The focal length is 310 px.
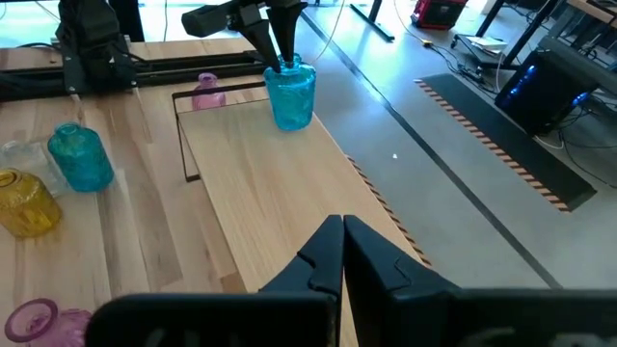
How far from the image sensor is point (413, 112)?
2.36 meters

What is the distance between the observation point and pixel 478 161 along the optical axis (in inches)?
83.50

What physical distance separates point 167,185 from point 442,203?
1.61 m

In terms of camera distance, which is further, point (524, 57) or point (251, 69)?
point (524, 57)

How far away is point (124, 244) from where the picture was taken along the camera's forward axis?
0.45 meters

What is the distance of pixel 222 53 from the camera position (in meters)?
0.81

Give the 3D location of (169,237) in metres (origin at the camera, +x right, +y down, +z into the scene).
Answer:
(-0.221, 0.098, 0.474)

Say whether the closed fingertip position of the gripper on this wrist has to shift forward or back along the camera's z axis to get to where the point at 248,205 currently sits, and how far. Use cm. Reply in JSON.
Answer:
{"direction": "forward", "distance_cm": 25.9}

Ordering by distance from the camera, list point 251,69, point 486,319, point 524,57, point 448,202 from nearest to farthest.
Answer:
point 486,319, point 251,69, point 448,202, point 524,57

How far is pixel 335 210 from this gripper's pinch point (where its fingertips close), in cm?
28.1

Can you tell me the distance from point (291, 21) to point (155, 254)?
0.37 meters

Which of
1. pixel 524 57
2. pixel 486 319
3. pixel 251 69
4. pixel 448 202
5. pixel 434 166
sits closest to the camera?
pixel 486 319

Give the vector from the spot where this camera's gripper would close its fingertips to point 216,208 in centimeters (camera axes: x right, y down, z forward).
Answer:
(-12.2, 2.2, 24.8)

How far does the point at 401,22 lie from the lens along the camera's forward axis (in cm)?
342.2

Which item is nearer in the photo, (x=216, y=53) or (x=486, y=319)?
(x=486, y=319)

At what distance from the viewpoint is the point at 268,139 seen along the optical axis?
17.55 inches

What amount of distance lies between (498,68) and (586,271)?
1.97 m

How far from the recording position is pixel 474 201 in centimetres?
186.4

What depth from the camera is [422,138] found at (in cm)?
216.6

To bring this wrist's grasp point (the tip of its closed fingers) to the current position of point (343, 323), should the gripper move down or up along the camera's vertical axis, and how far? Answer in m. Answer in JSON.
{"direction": "down", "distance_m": 0.127}

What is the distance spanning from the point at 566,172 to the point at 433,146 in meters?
1.03

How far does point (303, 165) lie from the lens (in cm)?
42.8

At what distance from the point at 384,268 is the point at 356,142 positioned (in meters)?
1.97

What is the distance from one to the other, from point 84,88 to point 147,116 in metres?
0.13

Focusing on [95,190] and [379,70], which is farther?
[379,70]

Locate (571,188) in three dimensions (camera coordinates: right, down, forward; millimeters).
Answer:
(1763, 103, 2127)

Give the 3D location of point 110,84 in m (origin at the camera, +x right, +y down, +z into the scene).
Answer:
(-0.415, -0.181, 0.631)
